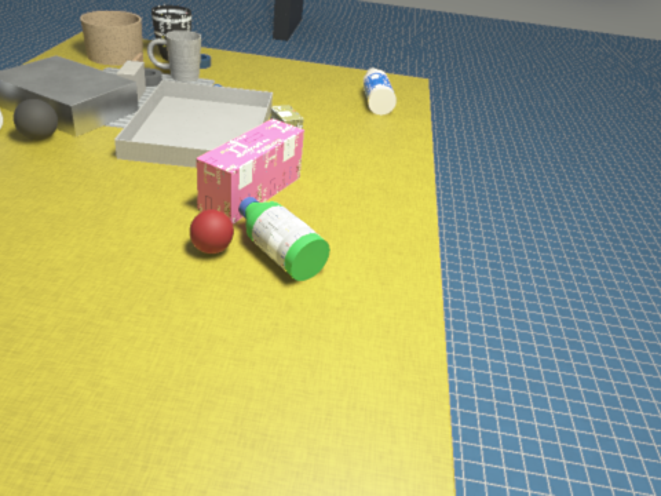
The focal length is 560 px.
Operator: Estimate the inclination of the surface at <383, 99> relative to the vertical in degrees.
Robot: 0°
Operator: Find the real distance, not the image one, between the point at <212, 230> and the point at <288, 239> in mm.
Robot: 96 millimeters
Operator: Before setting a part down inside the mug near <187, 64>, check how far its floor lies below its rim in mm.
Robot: 86 millimeters
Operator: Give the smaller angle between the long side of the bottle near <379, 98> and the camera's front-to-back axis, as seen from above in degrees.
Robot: 8°
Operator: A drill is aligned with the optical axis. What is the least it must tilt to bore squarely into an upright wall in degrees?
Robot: 36°
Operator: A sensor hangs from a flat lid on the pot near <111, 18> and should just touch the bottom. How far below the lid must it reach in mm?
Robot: 81 millimeters
